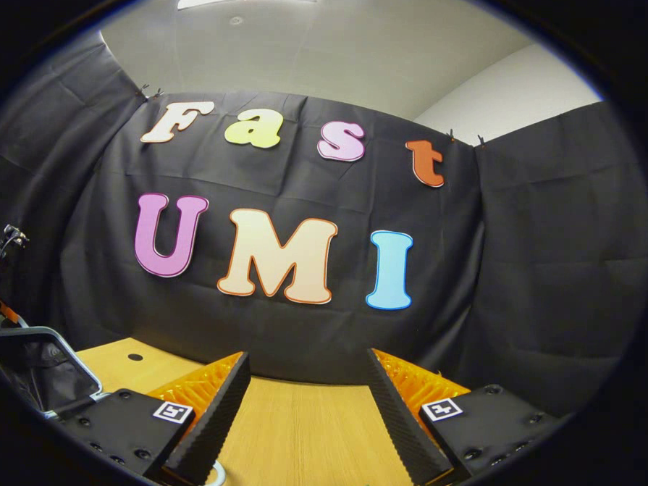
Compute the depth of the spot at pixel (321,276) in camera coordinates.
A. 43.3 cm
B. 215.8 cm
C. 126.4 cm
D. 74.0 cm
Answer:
D
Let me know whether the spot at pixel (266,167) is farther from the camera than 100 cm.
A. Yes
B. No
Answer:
B
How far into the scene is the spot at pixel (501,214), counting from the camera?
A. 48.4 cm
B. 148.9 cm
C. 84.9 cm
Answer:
C
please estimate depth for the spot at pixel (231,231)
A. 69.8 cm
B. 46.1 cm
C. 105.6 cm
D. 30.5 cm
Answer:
A
